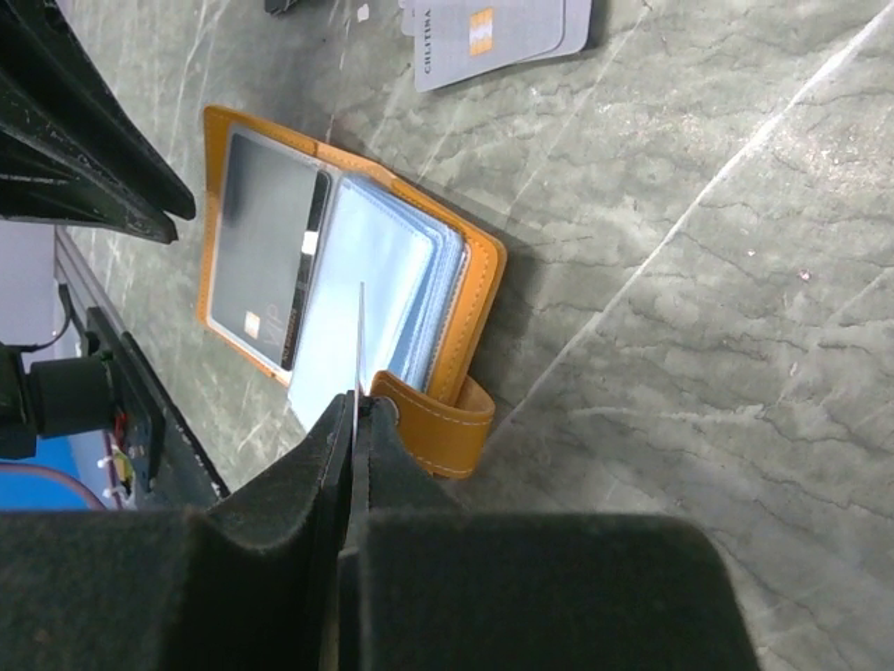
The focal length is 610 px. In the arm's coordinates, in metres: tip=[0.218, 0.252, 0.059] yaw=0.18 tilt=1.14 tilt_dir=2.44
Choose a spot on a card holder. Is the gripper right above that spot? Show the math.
Card holder: at (447, 408)
Spot straight below the gripper: (426, 398)
Error right in the picture ≈ 0.006 m
Error up in the picture ≈ -0.002 m
Picture right, in the arm's axes = (cos(yaw), sin(yaw)) = (cos(0.18), sin(0.18)) = (0.984, 0.179)
Picture up, in the arm's axes = (-sin(yaw), cos(yaw)) = (-0.179, 0.984)
Move = error right · picture right + error up · picture up = 0.006 · (0.984, 0.179) + (-0.002) · (-0.179, 0.984) = (0.006, -0.001) m
Target = tip + move = (0.218, 0.252) + (0.006, -0.001) = (0.224, 0.251) m
Distance to move = √(0.006² + (-0.001)²) = 0.006 m
Lined up (within 0.02 m)? 0.006 < 0.02, so yes
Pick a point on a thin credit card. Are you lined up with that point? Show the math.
Thin credit card: at (477, 38)
Spot straight below the gripper: (426, 398)
Error right in the picture ≈ -0.002 m
Error up in the picture ≈ 0.098 m
Picture right, in the arm's axes = (cos(yaw), sin(yaw)) = (cos(0.18), sin(0.18)) = (0.984, 0.179)
Picture up, in the arm's axes = (-sin(yaw), cos(yaw)) = (-0.179, 0.984)
Move = error right · picture right + error up · picture up = -0.002 · (0.984, 0.179) + 0.098 · (-0.179, 0.984) = (-0.020, 0.096) m
Target = tip + move = (0.218, 0.252) + (-0.020, 0.096) = (0.198, 0.348) m
Distance to move = √((-0.020)² + 0.096²) = 0.098 m
Lined up (within 0.02 m)? 0.098 ≥ 0.02, so no
